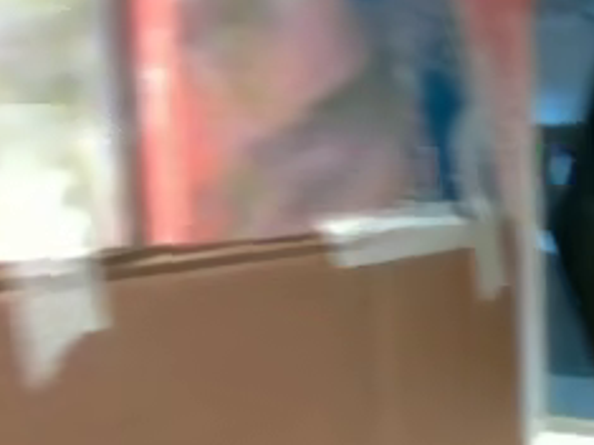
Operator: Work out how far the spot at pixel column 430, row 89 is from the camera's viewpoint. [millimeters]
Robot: Approximately 773 millimeters.
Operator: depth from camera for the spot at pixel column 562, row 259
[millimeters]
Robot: Approximately 872 millimeters.
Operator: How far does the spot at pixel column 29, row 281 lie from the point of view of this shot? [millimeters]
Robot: Approximately 525 millimeters.
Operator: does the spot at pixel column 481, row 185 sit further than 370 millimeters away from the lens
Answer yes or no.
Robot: Yes.
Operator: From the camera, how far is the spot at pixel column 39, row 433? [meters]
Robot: Approximately 0.523 meters.
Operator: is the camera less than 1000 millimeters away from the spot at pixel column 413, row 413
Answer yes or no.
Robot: Yes.
